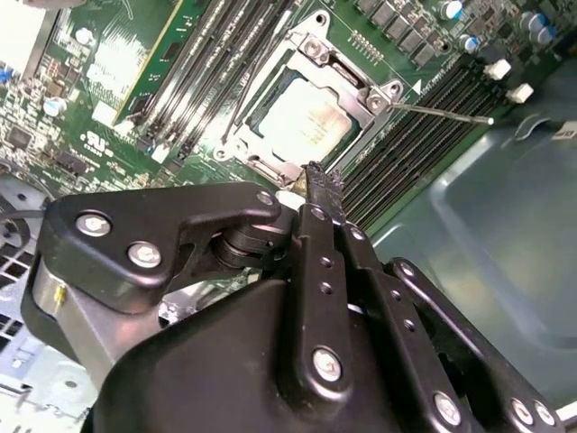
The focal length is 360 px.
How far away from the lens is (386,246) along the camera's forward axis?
0.240 metres

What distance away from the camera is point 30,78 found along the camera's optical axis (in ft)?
0.645

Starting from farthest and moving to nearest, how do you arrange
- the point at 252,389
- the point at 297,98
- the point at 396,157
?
the point at 396,157 > the point at 297,98 > the point at 252,389

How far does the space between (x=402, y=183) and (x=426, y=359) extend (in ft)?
0.561

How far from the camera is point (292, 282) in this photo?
0.086 m

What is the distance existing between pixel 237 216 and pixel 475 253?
0.136m

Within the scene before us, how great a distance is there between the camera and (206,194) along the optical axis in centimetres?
10.0

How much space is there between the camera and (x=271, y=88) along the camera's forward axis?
0.197 meters

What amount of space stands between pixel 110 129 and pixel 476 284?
0.714 feet

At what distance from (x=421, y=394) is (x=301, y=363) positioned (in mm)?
24

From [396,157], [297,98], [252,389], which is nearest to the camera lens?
[252,389]

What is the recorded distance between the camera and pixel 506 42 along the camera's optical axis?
19.0cm

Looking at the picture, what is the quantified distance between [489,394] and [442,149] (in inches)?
6.61

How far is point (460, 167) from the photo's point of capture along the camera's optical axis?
0.732ft

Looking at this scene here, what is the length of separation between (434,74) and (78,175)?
0.224 m

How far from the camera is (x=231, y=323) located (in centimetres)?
7.1

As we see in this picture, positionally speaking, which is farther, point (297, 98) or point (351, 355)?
point (297, 98)

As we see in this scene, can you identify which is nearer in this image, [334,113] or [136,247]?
[136,247]

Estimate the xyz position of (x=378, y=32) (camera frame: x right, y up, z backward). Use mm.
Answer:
(48, 96, -186)

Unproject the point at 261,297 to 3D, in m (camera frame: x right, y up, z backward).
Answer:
(-0.006, -0.019, -0.081)

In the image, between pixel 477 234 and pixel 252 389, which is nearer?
pixel 252 389

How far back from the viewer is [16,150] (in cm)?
21.9

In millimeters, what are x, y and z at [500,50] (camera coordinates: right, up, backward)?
(109, 83, -180)
